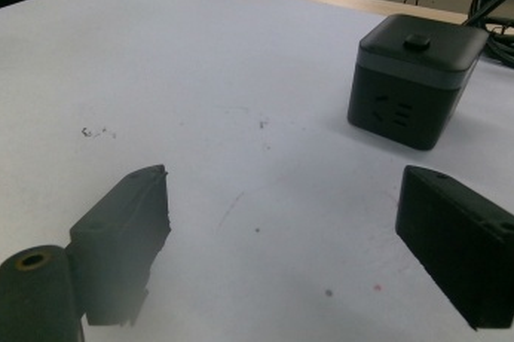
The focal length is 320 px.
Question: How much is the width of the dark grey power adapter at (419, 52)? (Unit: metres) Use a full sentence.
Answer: Width-wise, the dark grey power adapter at (419, 52) comes in at 0.059 metres.

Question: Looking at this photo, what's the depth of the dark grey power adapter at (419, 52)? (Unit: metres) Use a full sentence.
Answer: The depth of the dark grey power adapter at (419, 52) is 0.176 metres.

